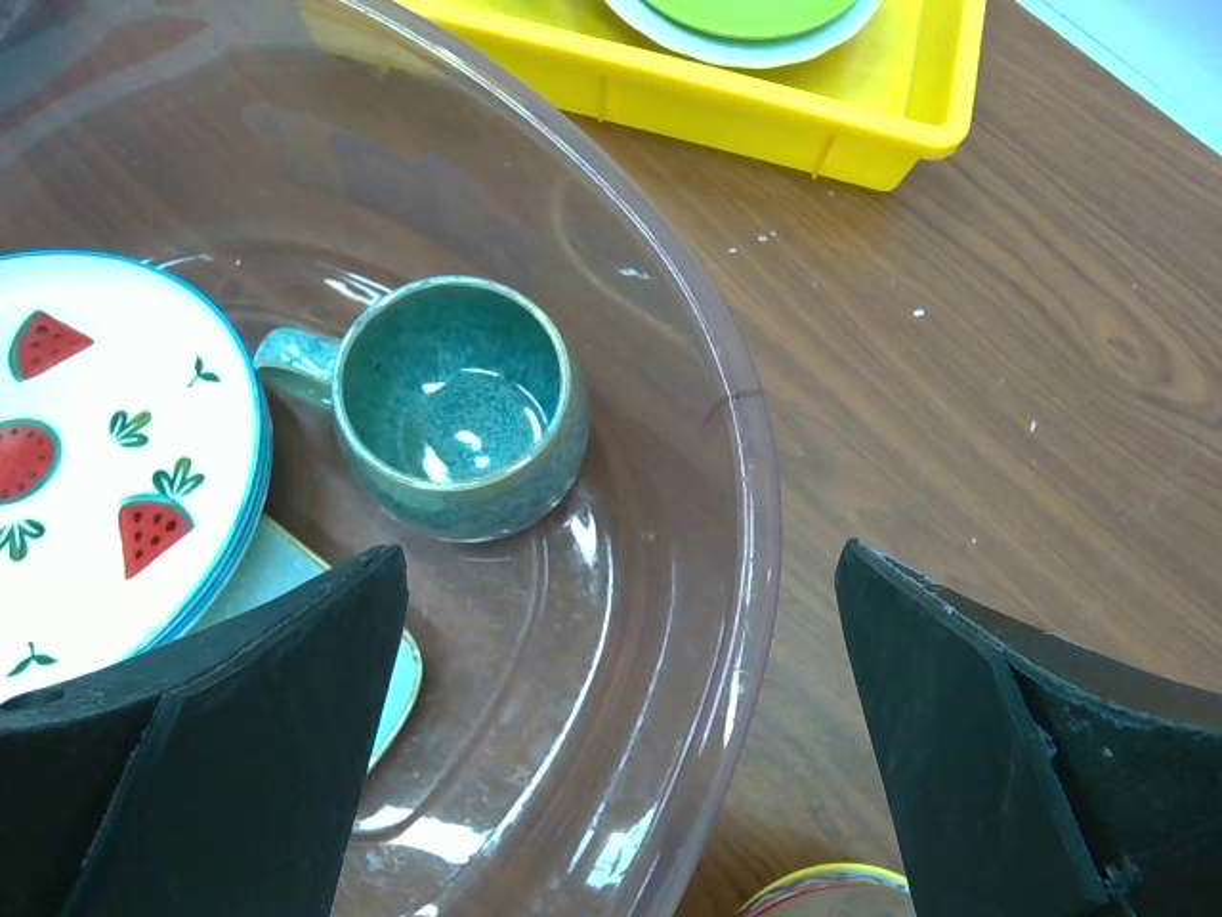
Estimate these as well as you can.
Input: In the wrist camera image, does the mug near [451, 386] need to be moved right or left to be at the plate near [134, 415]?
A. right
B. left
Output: B
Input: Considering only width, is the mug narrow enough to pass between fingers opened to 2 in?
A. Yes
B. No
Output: B
